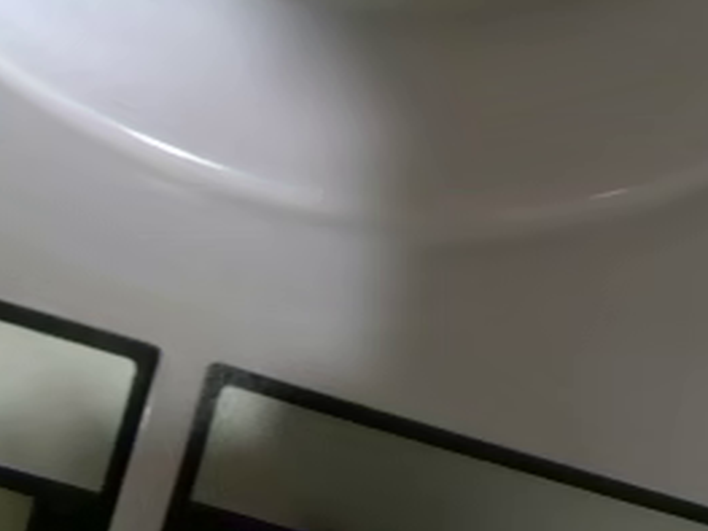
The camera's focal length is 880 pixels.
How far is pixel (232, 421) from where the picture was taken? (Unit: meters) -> Approximately 0.093 m.
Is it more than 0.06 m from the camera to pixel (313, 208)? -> Yes
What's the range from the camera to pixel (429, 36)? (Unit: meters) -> That's 0.094 m.
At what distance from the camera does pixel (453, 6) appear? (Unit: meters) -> Approximately 0.093 m.
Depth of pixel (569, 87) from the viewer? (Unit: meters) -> Looks like 0.095 m.
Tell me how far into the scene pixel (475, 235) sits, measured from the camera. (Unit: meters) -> Around 0.095 m.
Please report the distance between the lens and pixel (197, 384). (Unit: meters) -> Depth: 0.092 m.
